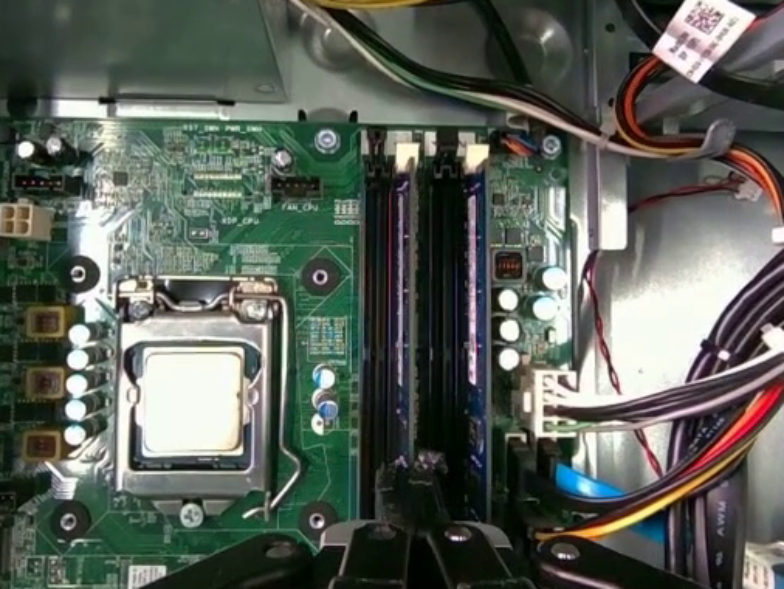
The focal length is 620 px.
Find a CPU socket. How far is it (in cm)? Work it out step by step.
Location: (191, 399)
Edge pixels: (199, 498), (201, 278)
Size in the image = sqrt((201 - 199)^2 + (498 - 278)^2) = 220 px
Physical size: about 6.6 cm
Distance = focal length * physical size / size in the image = 620 * 6.6 / 220 = 18.6 cm
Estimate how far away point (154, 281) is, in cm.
18.9
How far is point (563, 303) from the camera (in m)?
0.19
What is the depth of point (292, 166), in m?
0.19
